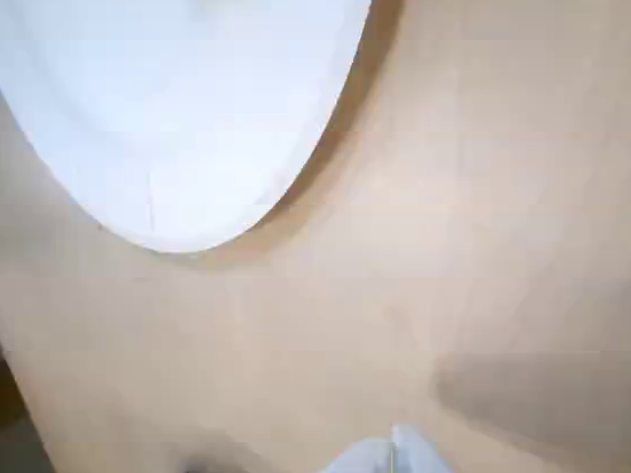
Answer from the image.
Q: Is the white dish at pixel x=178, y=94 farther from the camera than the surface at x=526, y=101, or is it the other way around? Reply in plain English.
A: Depth comparison of the white dish at pixel x=178, y=94 and the surface at x=526, y=101: the farther is the white dish at pixel x=178, y=94.
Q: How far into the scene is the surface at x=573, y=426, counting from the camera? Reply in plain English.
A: The depth of the surface at x=573, y=426 is 7.9cm.
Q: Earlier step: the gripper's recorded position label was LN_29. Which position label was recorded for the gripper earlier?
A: The recorded position label was LN_29.
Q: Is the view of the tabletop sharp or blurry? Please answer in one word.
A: Blurry
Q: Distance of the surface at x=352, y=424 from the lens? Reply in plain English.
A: The surface at x=352, y=424 appears at a camera distance of 11.0cm.
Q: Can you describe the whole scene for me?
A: A white, rounded, plate-like object sits at the upper left of a pale tan surface, with a brownish shadow along its edge. A whitish shape pokes in at the bottom, soft shadows fall at the lower right, and a dark area shows past the surface's edge at the lower left. The image is quite blurry overall.
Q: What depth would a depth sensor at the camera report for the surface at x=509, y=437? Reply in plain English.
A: The distance from the camera to the surface at x=509, y=437 is 8.6cm.
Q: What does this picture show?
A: It shows a blurry close view of a smooth white plate-like object with a curved edge on a light tan surface.
